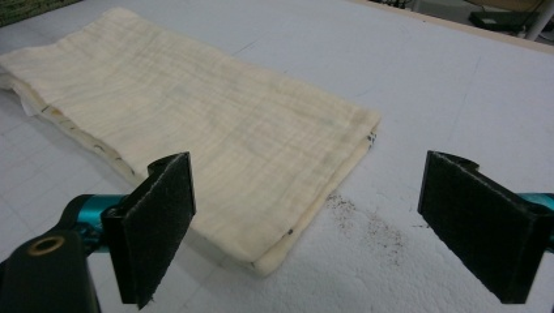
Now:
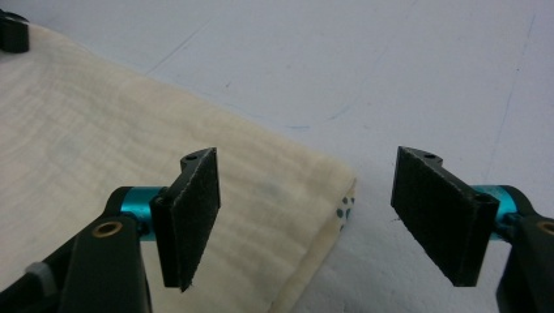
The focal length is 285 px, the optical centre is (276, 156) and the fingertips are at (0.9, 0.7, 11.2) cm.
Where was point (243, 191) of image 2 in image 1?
[311, 121]
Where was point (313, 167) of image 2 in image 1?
[354, 113]
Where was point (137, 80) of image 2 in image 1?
[232, 55]
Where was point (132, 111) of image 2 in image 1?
[232, 74]
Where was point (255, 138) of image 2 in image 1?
[319, 94]
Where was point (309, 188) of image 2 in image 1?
[352, 123]
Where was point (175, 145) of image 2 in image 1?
[264, 94]
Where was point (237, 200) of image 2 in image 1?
[307, 126]
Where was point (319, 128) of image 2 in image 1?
[350, 99]
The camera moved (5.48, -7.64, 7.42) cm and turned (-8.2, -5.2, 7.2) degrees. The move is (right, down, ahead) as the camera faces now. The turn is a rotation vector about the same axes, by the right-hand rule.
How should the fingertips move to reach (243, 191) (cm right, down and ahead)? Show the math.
Match in image 1: (311, 121)
Lens distortion: small
Without the rotation = (311, 121) rotated by (8.2, 5.2, -7.2) degrees = (332, 72)
Disparity in y = 72 − 191 = -119 px
Pixels from centre = 72 − 156 = -84 px
Depth = (focal length × move down − pixels from centre × move ahead) / disparity = (285 × (-7.64) − (-84) × 7.42) / (-119) = (-2177.4 − (-623.28)) / (-119) = -1554.12 / (-119) = 13.1 cm
Right of the camera = (x − centre x) × depth / focal length = (243 − 276) × 13.1 / 285 = -1.5 cm
Down from the camera = (y − centre y) × depth / focal length = (191 − 156) × 13.1 / 285 = 1.6 cm
From the fingertips = (right, down, depth) − fingertips = (-1.5, 1.6, 13.1) − (0.9, 0.7, 11.2) = (-2.4, 0.9, 1.9) cm
Between the fingers? maybe
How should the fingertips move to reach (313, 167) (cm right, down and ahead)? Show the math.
Match in image 1: (354, 113)
Lens distortion: small
Without the rotation = (354, 113) rotated by (8.2, 5.2, -7.2) degrees = (377, 56)
Disparity in y = 56 − 167 = -111 px
Pixels from centre = 56 − 156 = -100 px
Depth = (focal length × move down − pixels from centre × move ahead) / disparity = (285 × (-7.64) − (-100) × 7.42) / (-111) = (-2177.4 − (-742)) / (-111) = -1435.4 / (-111) = 12.9 cm
Right of the camera = (x − centre x) × depth / focal length = (313 − 276) × 12.9 / 285 = 1.7 cm
Down from the camera = (y − centre y) × depth / focal length = (167 − 156) × 12.9 / 285 = 0.5 cm
From the fingertips = (right, down, depth) − fingertips = (1.7, 0.5, 12.9) − (0.9, 0.7, 11.2) = (0.8, -0.2, 1.7) cm
Between the fingers? no
